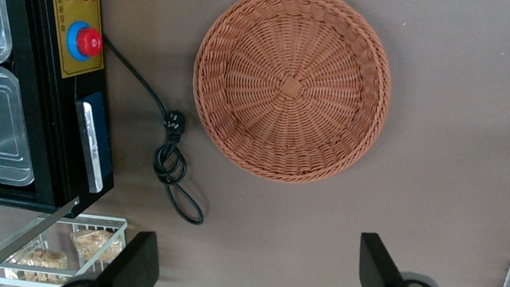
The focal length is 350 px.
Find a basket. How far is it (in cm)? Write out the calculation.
Position in the image: (291, 71)
Edge pixels: (194, 84), (390, 84)
Size in the image = 390 - 194 = 196 px
Physical size: about 29.1 cm
Distance = focal length * physical size / size in the image = 350 * 29.1 / 196 = 52.0 cm
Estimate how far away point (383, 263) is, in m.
0.120
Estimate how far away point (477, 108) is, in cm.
53.6
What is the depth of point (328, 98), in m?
0.547
